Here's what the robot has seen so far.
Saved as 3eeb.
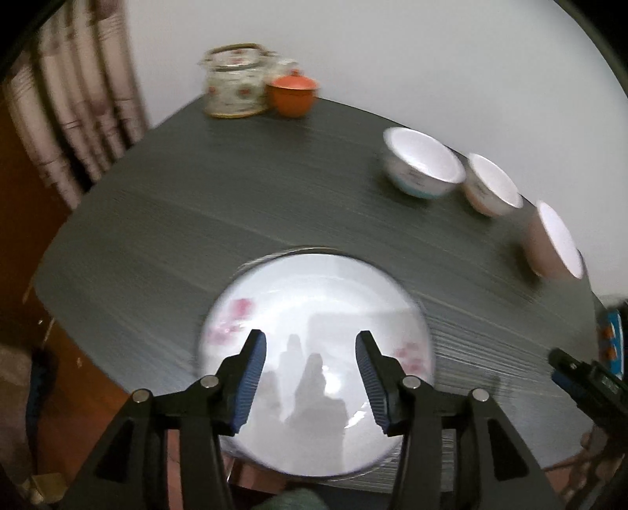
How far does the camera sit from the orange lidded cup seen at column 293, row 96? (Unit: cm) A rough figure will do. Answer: ~31 cm
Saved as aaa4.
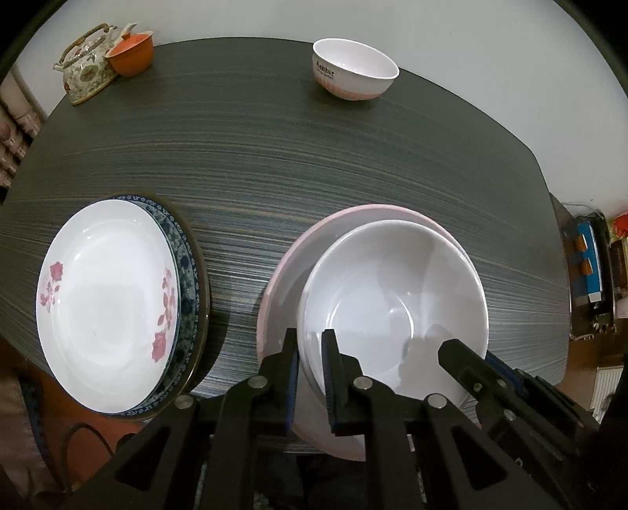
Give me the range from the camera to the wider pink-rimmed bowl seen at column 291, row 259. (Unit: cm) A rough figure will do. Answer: ~12 cm
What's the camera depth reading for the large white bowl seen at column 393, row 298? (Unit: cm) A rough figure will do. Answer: ~16 cm
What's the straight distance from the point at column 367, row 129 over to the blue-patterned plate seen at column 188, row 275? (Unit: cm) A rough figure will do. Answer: ~25 cm
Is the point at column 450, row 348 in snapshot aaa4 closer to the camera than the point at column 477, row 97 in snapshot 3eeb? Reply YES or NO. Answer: YES
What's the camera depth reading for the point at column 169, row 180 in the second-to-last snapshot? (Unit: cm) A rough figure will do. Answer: ~27 cm
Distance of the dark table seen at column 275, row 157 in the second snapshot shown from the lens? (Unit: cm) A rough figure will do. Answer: ~22 cm
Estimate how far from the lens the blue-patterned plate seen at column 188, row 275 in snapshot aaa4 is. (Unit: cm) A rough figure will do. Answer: ~15 cm
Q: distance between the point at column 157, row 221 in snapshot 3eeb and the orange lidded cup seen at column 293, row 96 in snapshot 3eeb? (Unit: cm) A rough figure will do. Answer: ~28 cm
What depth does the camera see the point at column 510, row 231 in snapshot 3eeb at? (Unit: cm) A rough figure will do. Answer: ~32 cm
